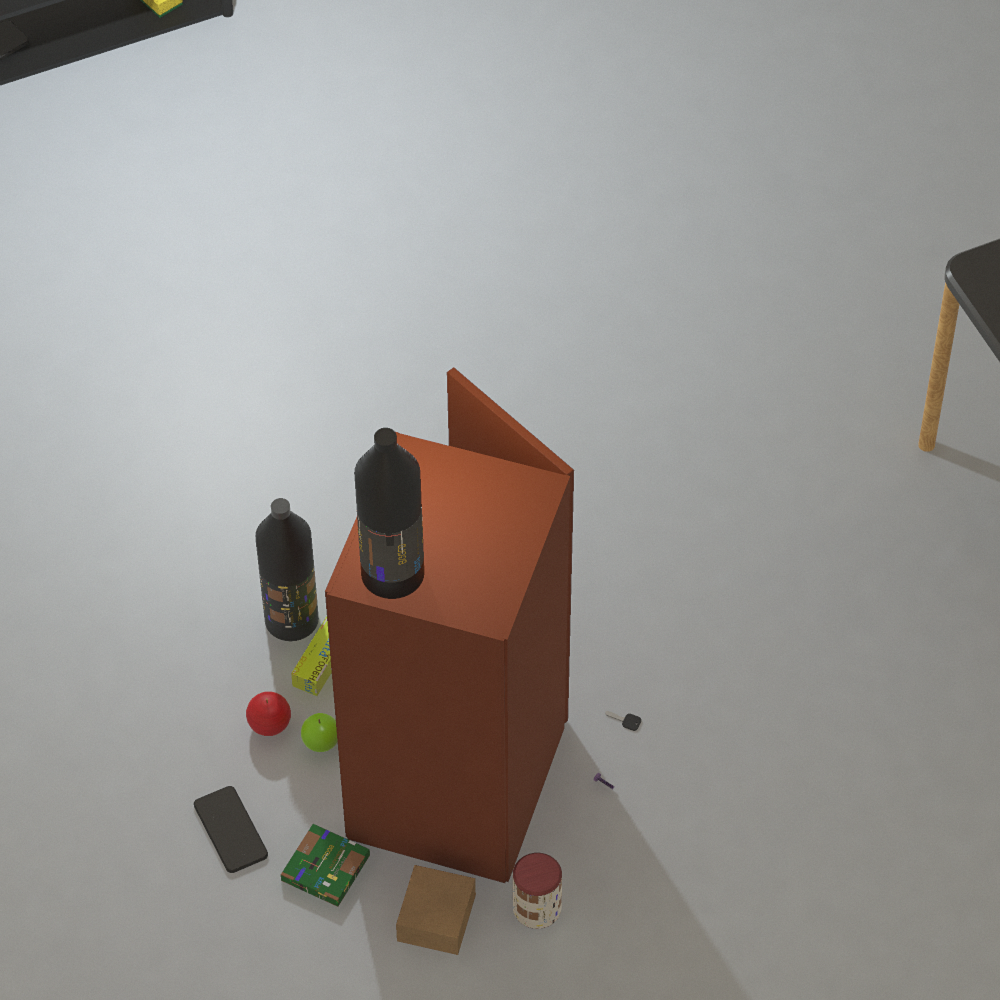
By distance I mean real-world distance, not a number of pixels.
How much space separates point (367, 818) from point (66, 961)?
0.50m

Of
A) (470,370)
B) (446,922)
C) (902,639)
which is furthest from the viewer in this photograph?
(470,370)

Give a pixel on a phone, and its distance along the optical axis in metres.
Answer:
(230, 829), 4.966 metres

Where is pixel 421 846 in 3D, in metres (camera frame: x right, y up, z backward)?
(-0.120, -0.530, -4.907)

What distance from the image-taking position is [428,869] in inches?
191.71

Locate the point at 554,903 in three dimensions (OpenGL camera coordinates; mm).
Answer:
(82, -606, -4823)

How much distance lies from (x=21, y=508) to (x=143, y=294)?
494 millimetres

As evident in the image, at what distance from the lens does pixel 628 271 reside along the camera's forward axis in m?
5.64

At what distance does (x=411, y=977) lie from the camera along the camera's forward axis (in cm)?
482.2

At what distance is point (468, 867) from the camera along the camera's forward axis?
16.119 ft

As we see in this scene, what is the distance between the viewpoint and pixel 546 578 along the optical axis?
4.56 m

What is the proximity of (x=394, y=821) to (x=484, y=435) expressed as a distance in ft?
2.06

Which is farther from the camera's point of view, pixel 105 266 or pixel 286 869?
pixel 105 266

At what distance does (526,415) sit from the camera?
214.64 inches

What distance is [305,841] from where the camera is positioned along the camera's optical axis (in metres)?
4.94

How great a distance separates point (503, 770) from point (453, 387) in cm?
56.1

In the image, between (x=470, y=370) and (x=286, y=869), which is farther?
(x=470, y=370)

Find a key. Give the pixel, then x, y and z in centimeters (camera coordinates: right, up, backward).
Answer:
(627, 720), at (20.2, -34.9, -508.6)

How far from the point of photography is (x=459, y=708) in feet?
14.94
